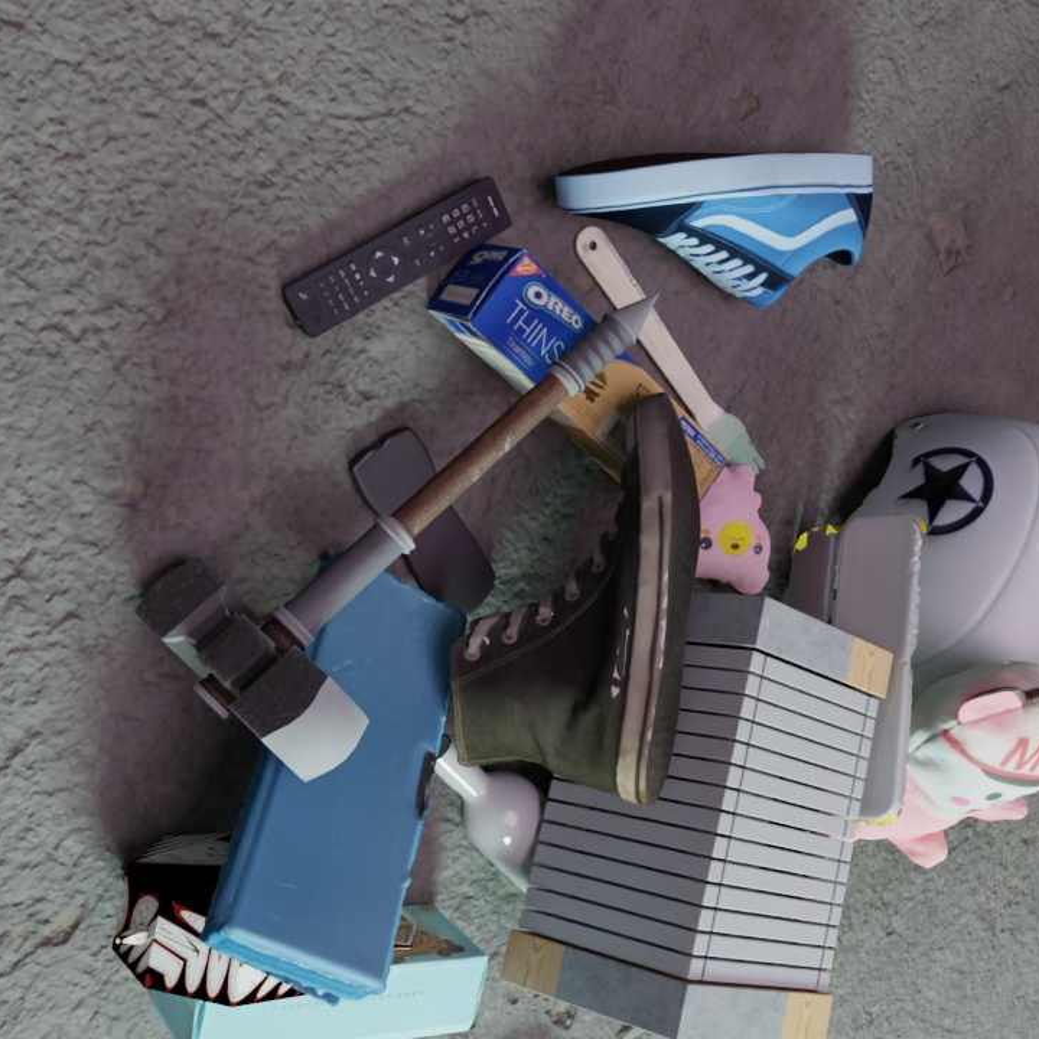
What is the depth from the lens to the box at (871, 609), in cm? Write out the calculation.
Edges: (871, 516), (861, 821)
Real span across the line of sight ≈ 20.9 cm
Span in pixels = √((871 − 861)² + (821 − 516)²) = 305 px
Focal length ≈ 1320 px
Depth = focal length × real span ÷ span in pixels = 1320 × 20.9 ÷ 305 = 90.5 cm
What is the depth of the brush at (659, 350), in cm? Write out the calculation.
Edges: (580, 231), (757, 474)
Real span across the line of sight ≈ 19.7 cm
Span in pixels = √((757 − 580)² + (474 − 231)²) = 301 px
Depth = focal length × real span ÷ span in pixels = 1320 × 19.7 ÷ 301 = 86.4 cm
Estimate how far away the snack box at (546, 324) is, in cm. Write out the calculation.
Edges: (462, 259), (699, 496)
Real span across the line of sight ≈ 20.3 cm
Span in pixels = √((699 − 462)² + (496 − 259)²) = 335 px
Depth = focal length × real span ÷ span in pixels = 1320 × 20.3 ÷ 335 = 80.0 cm
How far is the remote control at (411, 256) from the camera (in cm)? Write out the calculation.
Edges: (292, 317), (503, 200)
Real span across the line of sight ≈ 13.3 cm
Span in pixels = √((503 − 292)² + (317 − 200)²) = 241 px
Depth = focal length × real span ÷ span in pixels = 1320 × 13.3 ÷ 241 = 72.8 cm
